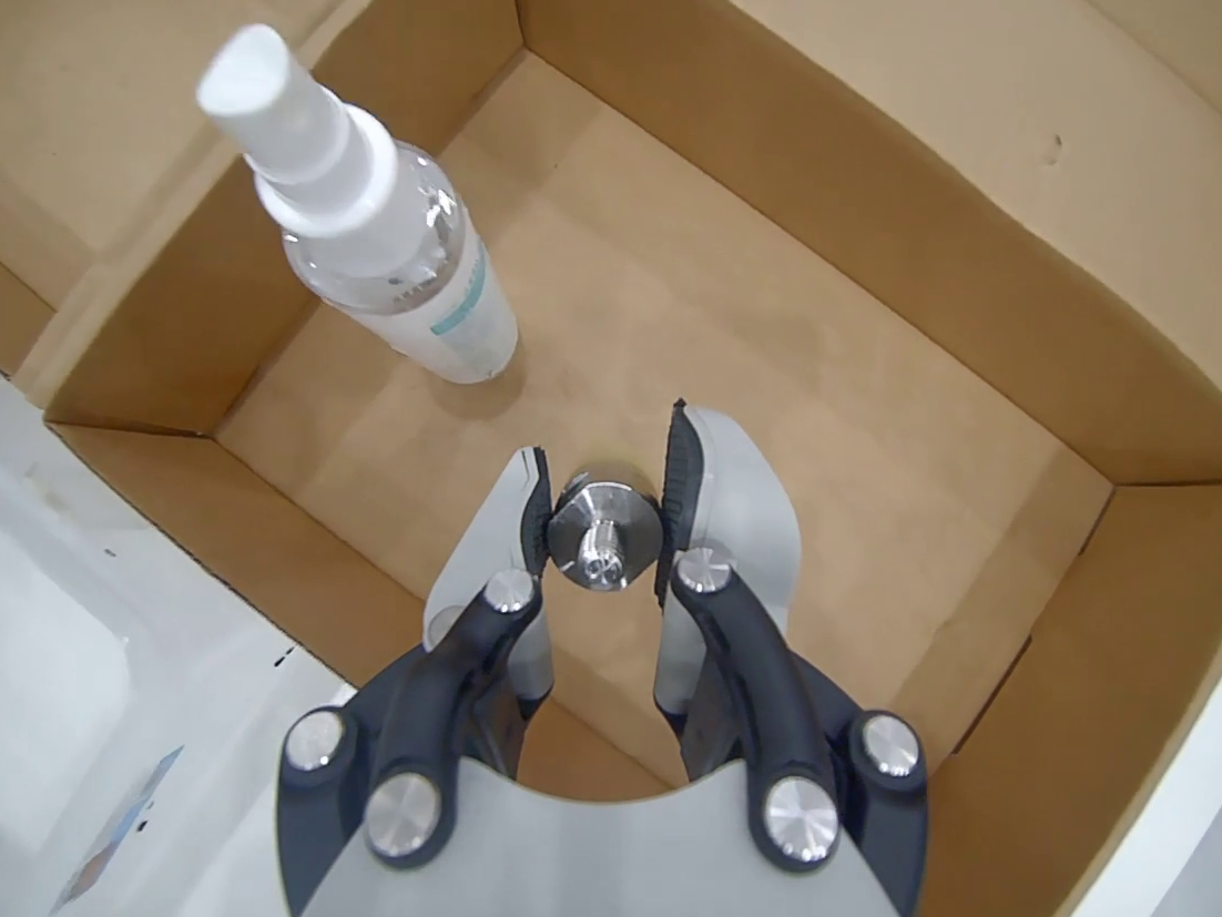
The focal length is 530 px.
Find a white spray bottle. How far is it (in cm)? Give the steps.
Position in the image: (380, 234)
Edges: (304, 280), (413, 146)
Span in pixels = sqrt((413 - 304)^2 + (280 - 146)^2) = 173 px
True span: about 3.5 cm
Distance from the camera = focal length * true span / span in pixels = 530 * 3.5 / 173 = 10.7 cm
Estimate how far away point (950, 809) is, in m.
0.186
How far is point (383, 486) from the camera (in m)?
0.201
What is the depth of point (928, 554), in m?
0.205
